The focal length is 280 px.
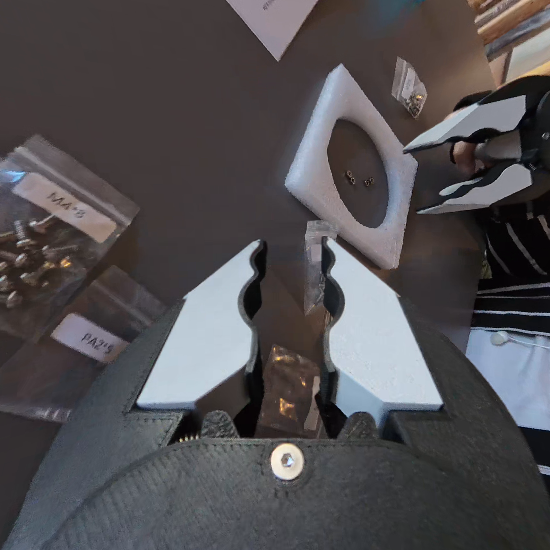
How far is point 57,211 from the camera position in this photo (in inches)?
4.21

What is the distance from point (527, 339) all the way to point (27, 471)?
0.386 meters

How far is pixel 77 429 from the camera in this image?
0.209 ft

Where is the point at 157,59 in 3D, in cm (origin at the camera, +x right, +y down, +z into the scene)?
(-5.6, -10.5, 13.8)

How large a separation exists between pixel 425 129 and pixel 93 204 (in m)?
0.341

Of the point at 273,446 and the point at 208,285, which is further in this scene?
the point at 208,285

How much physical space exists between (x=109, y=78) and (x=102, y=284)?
9.0 cm

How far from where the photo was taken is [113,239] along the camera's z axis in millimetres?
120

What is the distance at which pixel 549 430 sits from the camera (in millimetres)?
226

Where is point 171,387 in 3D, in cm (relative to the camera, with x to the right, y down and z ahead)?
(-2.4, 2.7, 7.0)

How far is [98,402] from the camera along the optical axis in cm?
6.8

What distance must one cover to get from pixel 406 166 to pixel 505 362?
8.86 inches

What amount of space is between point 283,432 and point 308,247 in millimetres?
106

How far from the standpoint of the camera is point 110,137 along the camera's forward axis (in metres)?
0.124

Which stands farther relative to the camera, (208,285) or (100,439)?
(208,285)

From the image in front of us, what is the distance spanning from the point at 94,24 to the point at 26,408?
154 millimetres

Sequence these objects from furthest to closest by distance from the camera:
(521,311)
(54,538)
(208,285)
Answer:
(521,311) → (208,285) → (54,538)

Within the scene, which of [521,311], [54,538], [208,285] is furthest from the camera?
[521,311]

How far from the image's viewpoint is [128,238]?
12.5 cm

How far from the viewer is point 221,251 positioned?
148 mm

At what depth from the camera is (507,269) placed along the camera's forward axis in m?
0.379

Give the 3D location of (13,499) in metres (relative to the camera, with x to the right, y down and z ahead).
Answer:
(-0.083, 0.072, 0.099)
